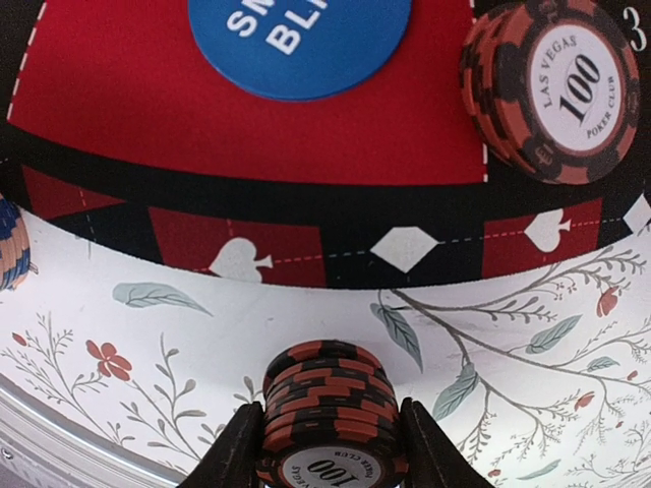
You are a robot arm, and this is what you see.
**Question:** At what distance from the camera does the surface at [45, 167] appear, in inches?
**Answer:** 2.9

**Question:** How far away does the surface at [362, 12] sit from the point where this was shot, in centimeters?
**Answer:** 6.1

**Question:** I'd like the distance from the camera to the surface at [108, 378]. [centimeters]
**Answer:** 10.4

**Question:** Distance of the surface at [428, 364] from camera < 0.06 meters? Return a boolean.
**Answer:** False

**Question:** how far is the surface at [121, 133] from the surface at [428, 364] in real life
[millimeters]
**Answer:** 109

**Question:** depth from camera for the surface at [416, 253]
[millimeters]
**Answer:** 85

